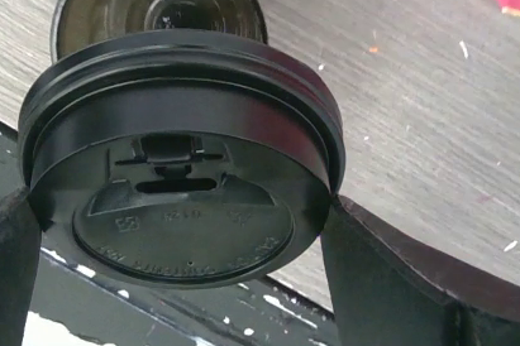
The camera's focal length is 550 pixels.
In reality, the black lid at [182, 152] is 0.078m wide.
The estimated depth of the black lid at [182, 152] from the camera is 0.114m.
